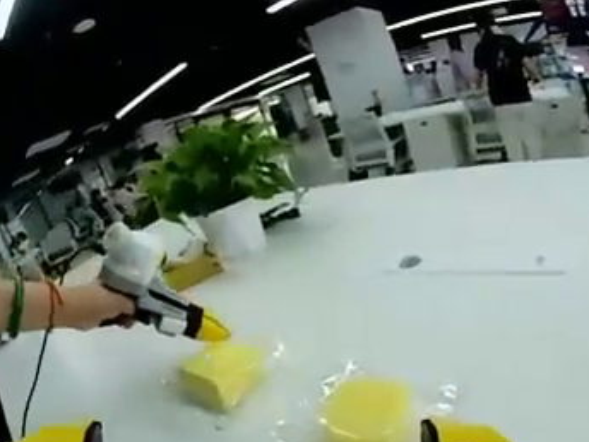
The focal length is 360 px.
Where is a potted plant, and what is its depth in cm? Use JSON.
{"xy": [211, 179], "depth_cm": 74.5}
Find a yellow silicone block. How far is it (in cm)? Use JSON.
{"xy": [367, 410], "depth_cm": 26.7}
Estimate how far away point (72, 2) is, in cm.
214.8
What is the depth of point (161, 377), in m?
0.494
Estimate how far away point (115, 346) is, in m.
0.643
